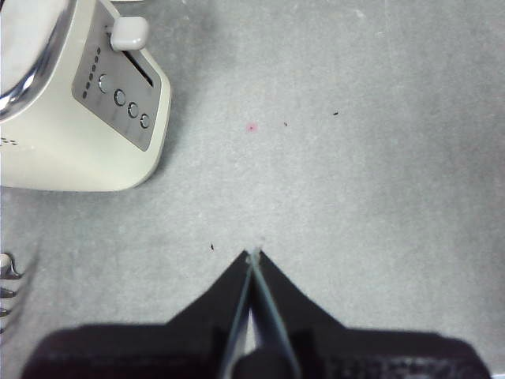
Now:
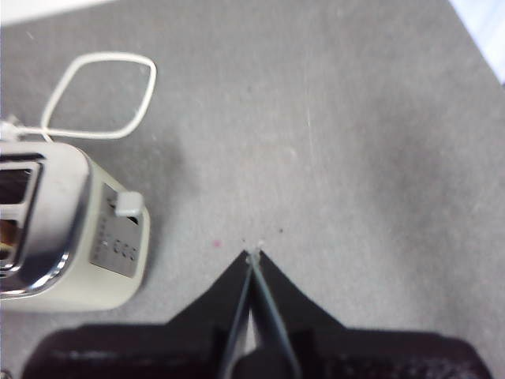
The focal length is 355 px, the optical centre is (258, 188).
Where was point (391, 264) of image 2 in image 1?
[490, 159]
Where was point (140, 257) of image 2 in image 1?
[155, 129]
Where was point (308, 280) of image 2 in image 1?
[367, 175]
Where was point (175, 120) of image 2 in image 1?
out of view
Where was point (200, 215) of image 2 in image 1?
[233, 93]
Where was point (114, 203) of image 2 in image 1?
[110, 30]
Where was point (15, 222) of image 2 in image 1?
out of view
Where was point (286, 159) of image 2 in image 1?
[349, 24]
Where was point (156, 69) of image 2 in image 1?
out of view
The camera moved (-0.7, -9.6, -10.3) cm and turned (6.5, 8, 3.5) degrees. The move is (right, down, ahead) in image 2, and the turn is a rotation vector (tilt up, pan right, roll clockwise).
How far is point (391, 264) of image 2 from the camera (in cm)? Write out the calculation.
Match in image 1: (490, 159)
Lens distortion: small
Without the rotation = (490, 159) rotated by (-6.5, -8, -3.5) degrees = (423, 188)
Shift in y = 188 − 264 = -76 px
Pixels from centre = 188 − 188 = 0 px
Depth = (focal length × move down − pixels from centre × move ahead) / shift = (355 × (-9.6) − 0 × (-10.3)) / (-76) = (-3408 − 0) / (-76) = -3408 / (-76) = 44.8 cm
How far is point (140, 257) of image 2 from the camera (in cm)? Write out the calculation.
Match in image 1: (155, 129)
Lens distortion: small
Without the rotation = (155, 129) rotated by (-6.5, -8, -3.5) degrees = (98, 176)
Shift in y = 176 − 257 = -81 px
Pixels from centre = 176 − 188 = -12 px
Depth = (focal length × move down − pixels from centre × move ahead) / shift = (355 × (-9.6) − (-12) × (-10.3)) / (-81) = (-3408 − 123.6) / (-81) = -3531.6 / (-81) = 43.6 cm
